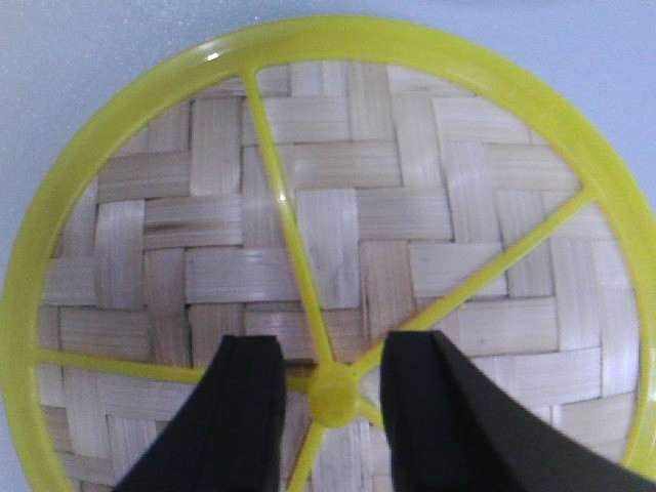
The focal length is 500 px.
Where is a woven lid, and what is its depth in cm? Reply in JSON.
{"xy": [338, 219], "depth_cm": 14.7}
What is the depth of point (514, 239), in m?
0.151
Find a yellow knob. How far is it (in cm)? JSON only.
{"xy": [333, 394], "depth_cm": 13.6}
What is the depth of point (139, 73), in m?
0.180
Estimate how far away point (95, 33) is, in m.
0.180
